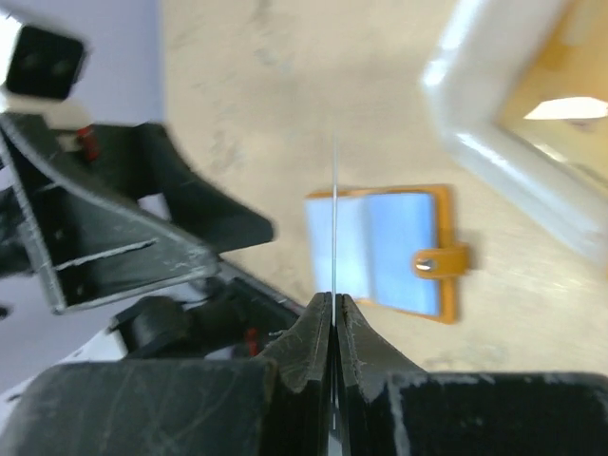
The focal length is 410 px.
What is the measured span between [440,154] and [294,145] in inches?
6.93

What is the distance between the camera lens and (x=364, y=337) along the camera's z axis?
96 mm

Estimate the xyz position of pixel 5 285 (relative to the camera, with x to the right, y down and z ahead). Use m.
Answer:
(-0.435, 0.084, 0.636)

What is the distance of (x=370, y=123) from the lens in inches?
13.41

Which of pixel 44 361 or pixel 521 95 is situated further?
pixel 44 361

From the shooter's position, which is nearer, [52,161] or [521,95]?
[52,161]

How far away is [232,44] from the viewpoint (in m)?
0.49

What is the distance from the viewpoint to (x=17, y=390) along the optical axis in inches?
17.76

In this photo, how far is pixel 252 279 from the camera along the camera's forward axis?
0.54m

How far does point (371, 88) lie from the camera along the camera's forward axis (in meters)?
0.33

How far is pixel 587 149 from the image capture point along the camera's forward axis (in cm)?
21.0

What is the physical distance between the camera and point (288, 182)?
1.462ft

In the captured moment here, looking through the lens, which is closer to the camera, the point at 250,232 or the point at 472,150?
the point at 472,150

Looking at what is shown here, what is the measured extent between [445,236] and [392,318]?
0.328 ft

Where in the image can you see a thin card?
(335, 214)

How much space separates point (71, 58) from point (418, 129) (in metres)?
0.23

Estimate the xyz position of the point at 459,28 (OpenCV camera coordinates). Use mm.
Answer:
(73, -93, 187)

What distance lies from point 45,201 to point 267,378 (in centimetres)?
21.7
